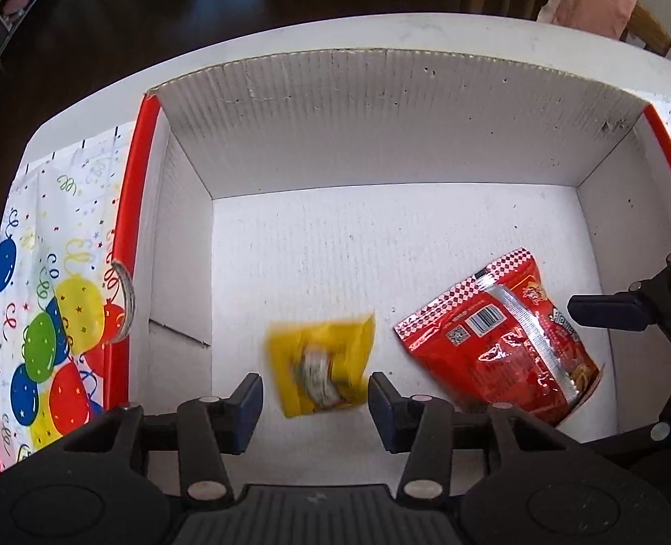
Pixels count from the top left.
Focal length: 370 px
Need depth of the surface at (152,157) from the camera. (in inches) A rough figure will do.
6
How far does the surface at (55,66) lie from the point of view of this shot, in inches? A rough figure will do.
56
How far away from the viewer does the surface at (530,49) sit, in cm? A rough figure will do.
30
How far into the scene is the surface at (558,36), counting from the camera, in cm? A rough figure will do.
31
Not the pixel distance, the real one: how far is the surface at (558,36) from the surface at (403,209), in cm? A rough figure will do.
34
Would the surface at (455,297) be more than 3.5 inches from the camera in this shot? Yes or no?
yes
